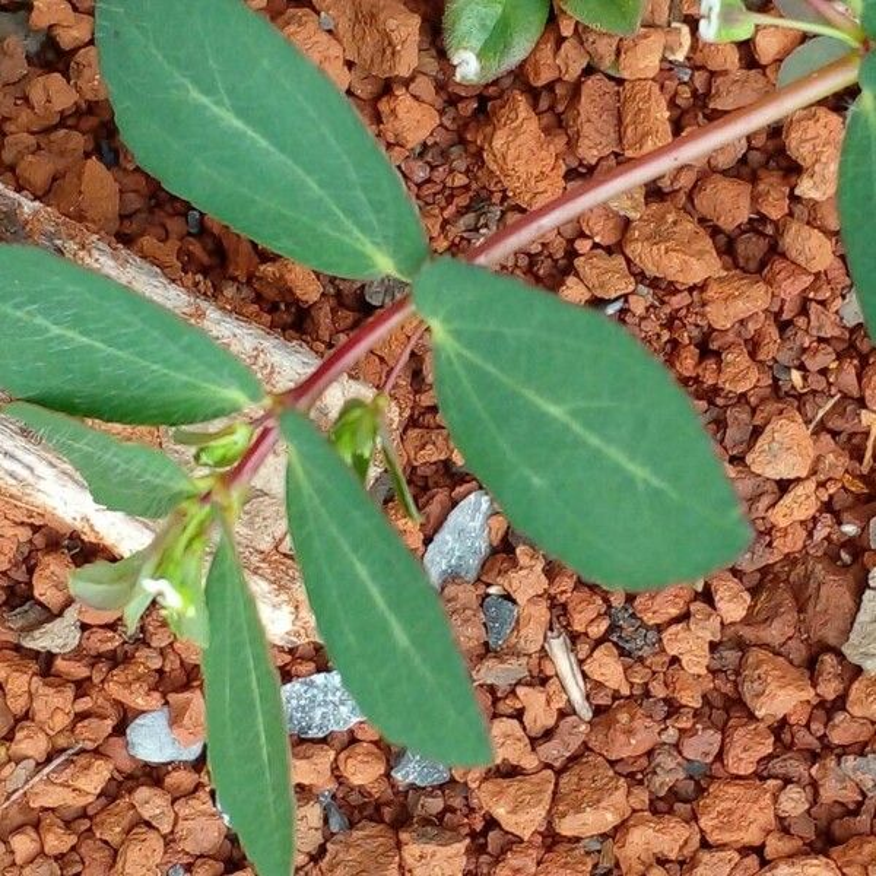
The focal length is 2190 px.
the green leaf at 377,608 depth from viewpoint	15 centimetres
